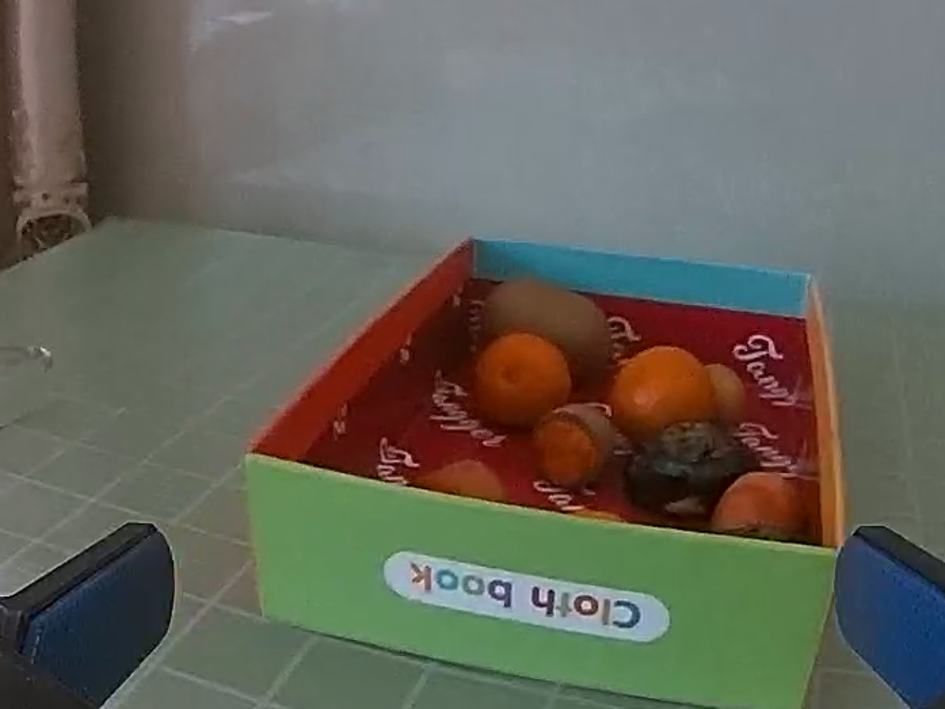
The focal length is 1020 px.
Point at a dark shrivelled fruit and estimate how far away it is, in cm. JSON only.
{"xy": [686, 462], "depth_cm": 34.9}
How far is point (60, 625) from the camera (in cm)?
10.0
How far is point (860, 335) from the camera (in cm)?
54.1
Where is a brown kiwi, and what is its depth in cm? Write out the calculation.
Position in the image: (547, 320)
Opposite edges: (485, 297), (613, 347)
Apparent size = √((613 - 485)² + (347 - 297)²) = 137 px
Physical size ≈ 6.1 cm
Depth = focal length × physical size / apparent size = 1020 × 6.1 / 137 = 45.4 cm
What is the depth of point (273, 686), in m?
0.268
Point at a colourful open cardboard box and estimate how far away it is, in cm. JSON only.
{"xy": [551, 622], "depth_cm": 26.4}
